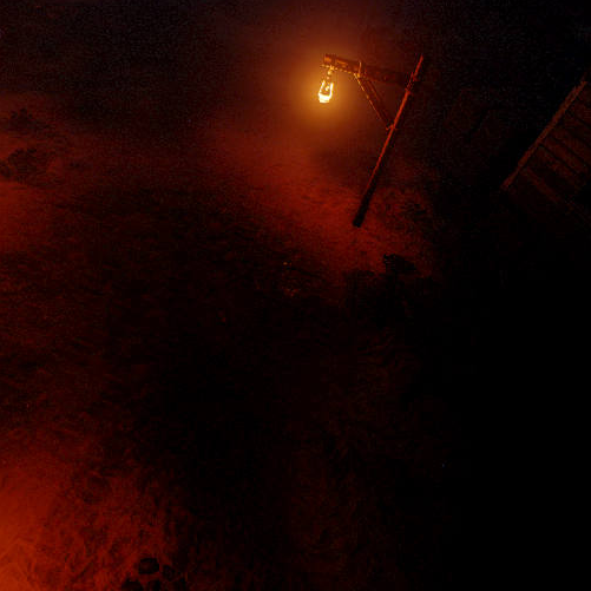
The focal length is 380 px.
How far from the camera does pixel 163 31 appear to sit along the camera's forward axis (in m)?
13.7

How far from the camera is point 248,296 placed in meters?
6.94

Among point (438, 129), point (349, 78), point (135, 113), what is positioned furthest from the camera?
point (349, 78)

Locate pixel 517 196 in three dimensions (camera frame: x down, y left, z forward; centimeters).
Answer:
(-205, -461, 836)

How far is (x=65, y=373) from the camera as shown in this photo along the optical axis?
5342 millimetres

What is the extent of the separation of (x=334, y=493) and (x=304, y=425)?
101cm

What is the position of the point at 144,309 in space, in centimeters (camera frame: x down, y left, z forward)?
(25, 260, 632)

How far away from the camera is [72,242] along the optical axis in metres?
6.93

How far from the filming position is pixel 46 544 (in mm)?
4041

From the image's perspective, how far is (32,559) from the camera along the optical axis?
392cm

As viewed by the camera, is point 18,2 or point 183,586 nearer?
point 183,586

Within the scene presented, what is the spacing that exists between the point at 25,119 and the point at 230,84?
5.90 metres

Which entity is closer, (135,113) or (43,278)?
(43,278)

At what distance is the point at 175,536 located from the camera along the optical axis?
14.3 ft

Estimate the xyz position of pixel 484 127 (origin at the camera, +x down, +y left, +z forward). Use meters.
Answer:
(-4.11, -4.63, 9.94)

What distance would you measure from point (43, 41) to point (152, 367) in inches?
471

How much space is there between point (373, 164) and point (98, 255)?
7449 millimetres

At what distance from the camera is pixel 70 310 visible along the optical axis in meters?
6.02

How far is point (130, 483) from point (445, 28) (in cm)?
1575

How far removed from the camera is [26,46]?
10997 millimetres

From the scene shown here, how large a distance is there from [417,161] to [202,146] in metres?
6.00

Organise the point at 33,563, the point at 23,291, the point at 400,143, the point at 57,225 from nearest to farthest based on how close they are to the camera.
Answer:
the point at 33,563
the point at 23,291
the point at 57,225
the point at 400,143
